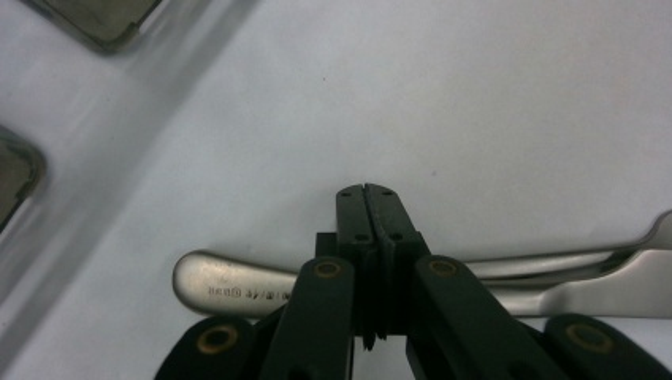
**Question:** So which is further, the knife handle located at (240, 285) or point (530, 132)?
**Answer:** I think point (530, 132).

**Question:** What is the depth value of point (455, 114)?
**Answer:** About 11.5 centimeters from the camera.

**Question:** Could you tell me how far apart the knife handle located at (240, 285) and point (187, 250) really are?
**Answer:** It comes to 2.8 centimeters.

**Question:** So how far away from us is point (187, 250) in this picture?
**Answer:** Around 10.7 centimeters.

**Question:** Checking: how far is point (382, 49) from my camera right now?
**Answer:** About 11.6 centimeters from the camera.

**Question:** What depth would a depth sensor at the camera report for point (628, 108)?
**Answer:** About 11.9 centimeters.

**Question:** If you measured straight from point (628, 108) to point (382, 49) with a ruler, what would you get?
**Answer:** Close to 8.8 centimeters.

**Question:** Can you tell how far point (114, 227) is from the camera?
**Answer:** Its depth is about 10.6 centimeters.

